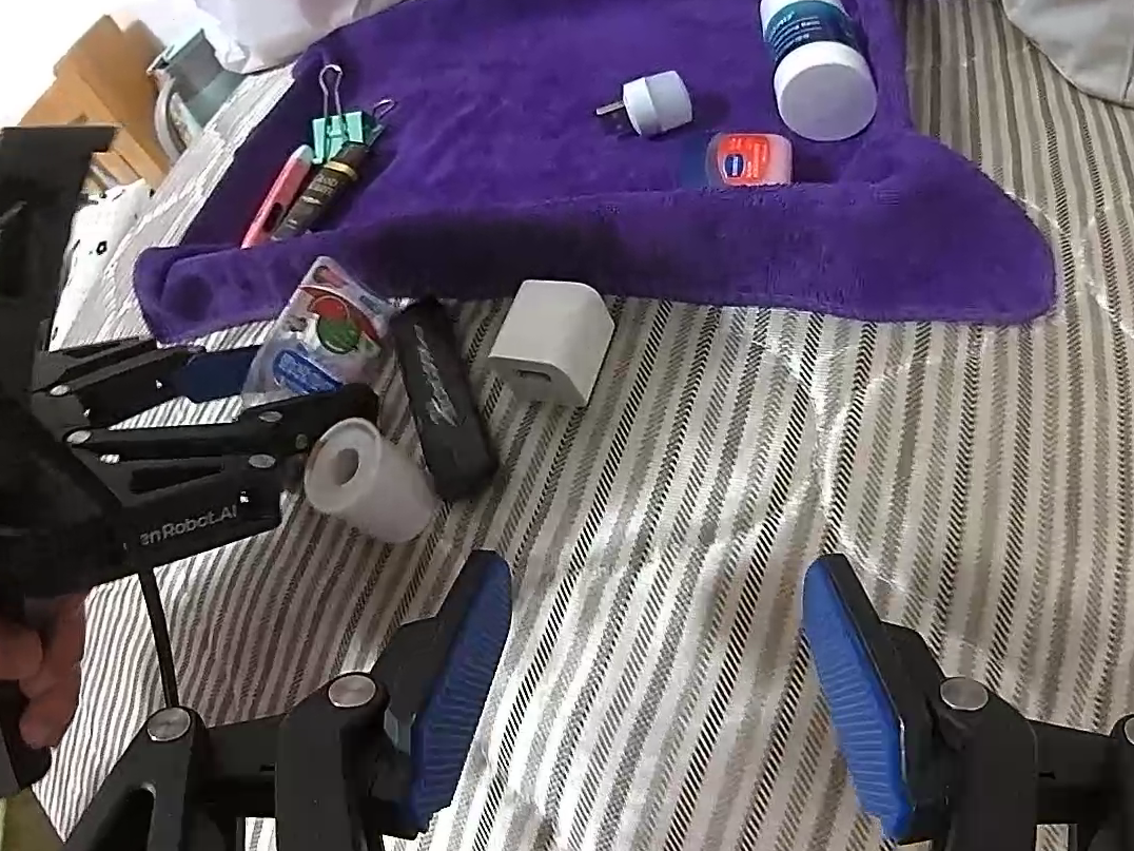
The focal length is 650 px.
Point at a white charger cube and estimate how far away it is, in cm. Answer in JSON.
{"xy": [553, 343], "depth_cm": 17.8}
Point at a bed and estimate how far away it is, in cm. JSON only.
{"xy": [1120, 422], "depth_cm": 14.8}
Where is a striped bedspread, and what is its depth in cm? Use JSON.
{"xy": [1120, 527], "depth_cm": 13.5}
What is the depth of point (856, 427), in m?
0.169
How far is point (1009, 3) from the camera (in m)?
0.217
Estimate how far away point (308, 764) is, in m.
0.059
